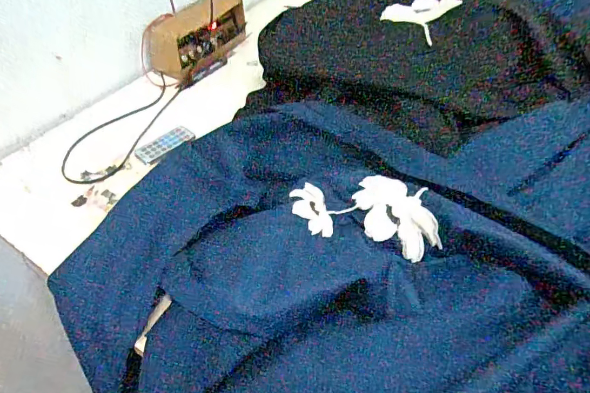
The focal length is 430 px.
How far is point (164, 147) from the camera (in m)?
0.599
